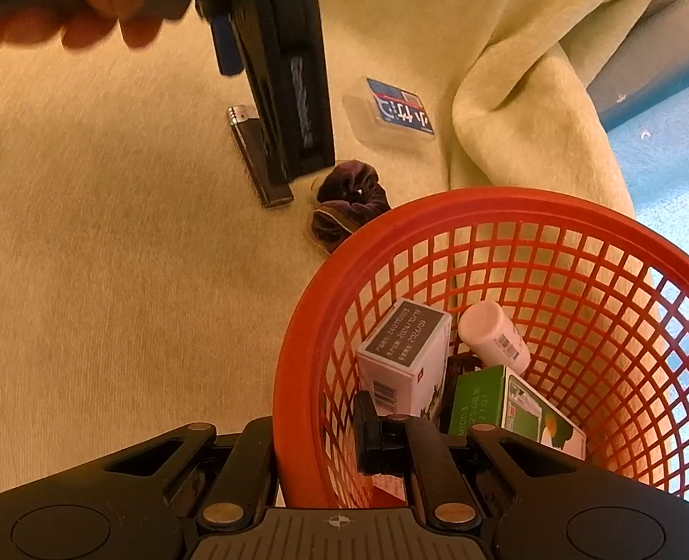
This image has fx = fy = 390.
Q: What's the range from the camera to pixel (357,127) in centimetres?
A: approx. 32.0 centimeters
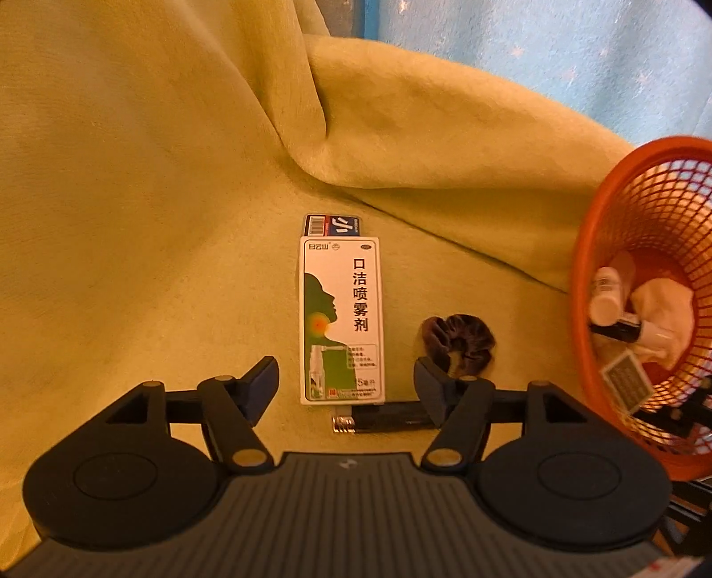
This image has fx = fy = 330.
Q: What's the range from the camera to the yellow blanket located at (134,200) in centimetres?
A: approx. 20.4 centimeters
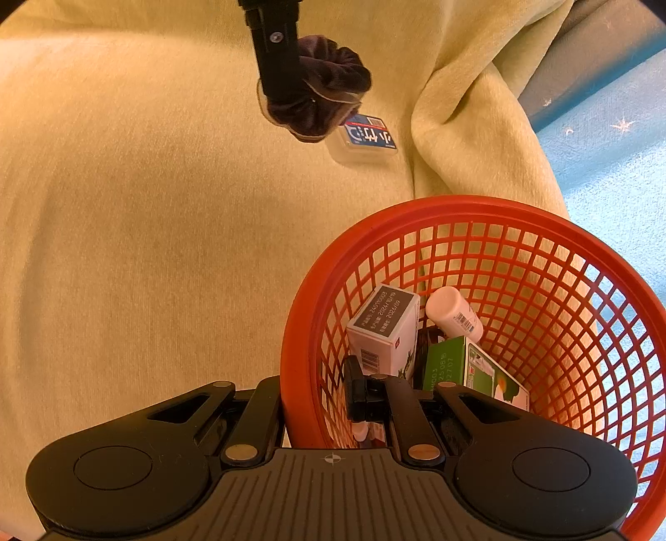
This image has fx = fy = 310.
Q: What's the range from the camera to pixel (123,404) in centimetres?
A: approx. 18.9 centimeters
